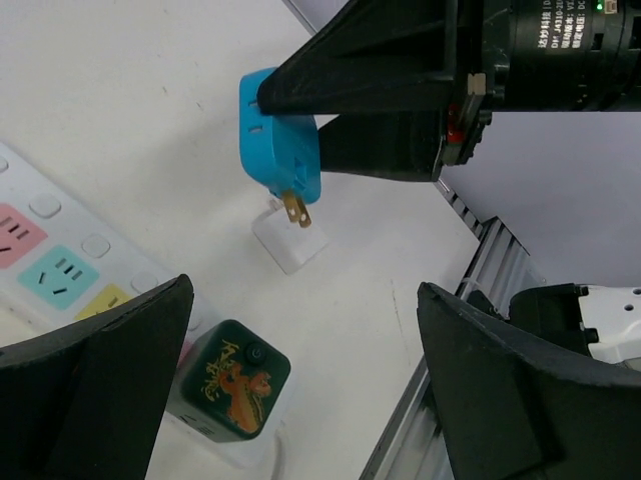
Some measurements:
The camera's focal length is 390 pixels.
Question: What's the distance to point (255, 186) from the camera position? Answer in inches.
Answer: 16.3 in from the camera.

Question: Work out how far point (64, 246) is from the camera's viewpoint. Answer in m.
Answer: Roughly 0.262 m.

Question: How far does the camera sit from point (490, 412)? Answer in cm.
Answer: Depth: 8.5 cm.

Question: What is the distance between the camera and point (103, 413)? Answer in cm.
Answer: 9.1 cm or so.

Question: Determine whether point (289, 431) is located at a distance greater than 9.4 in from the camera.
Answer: yes

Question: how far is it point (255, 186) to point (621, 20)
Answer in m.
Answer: The distance is about 0.321 m.

